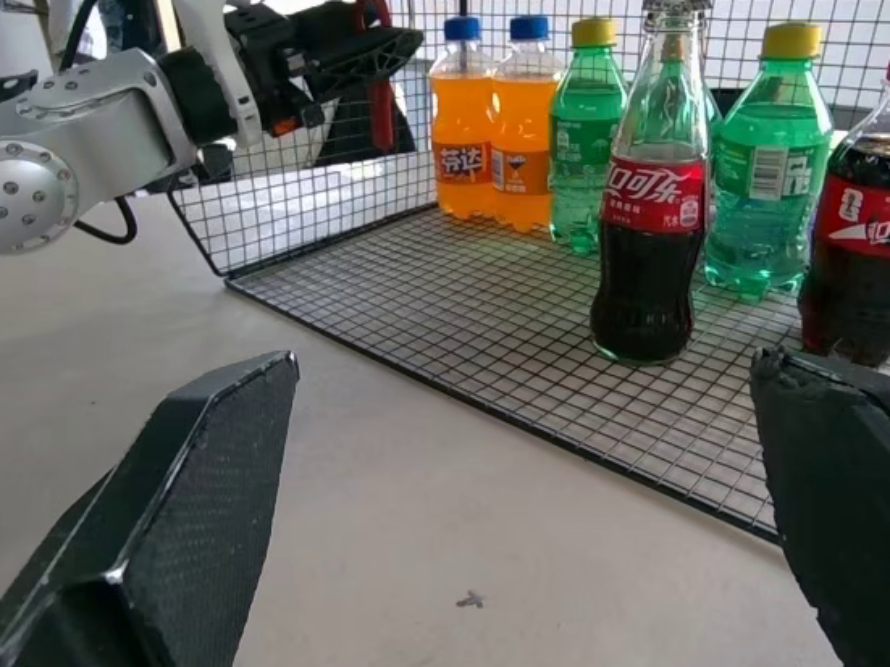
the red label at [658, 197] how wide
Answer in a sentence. I'd estimate 3.4 centimetres.
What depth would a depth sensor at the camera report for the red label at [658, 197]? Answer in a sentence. It's 31.0 centimetres away.
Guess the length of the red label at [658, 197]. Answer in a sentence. It's about 4.9 centimetres long.
